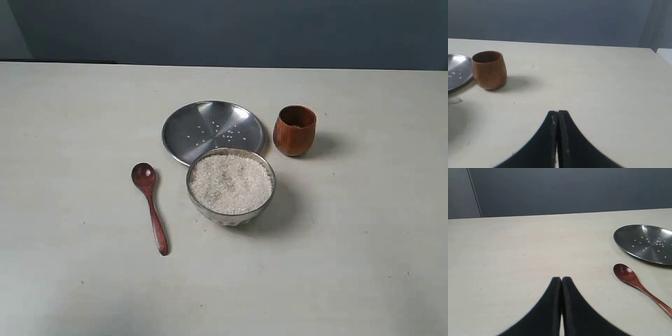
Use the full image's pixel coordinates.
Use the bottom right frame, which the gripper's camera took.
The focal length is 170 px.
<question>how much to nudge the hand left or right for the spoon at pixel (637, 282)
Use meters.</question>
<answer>0.156 meters right</answer>
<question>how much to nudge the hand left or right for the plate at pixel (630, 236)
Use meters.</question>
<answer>0.208 meters right</answer>
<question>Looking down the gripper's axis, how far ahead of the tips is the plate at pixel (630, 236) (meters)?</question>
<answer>approx. 0.389 meters</answer>
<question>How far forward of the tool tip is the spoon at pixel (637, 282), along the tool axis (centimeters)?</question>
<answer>approx. 20.1 centimeters</answer>
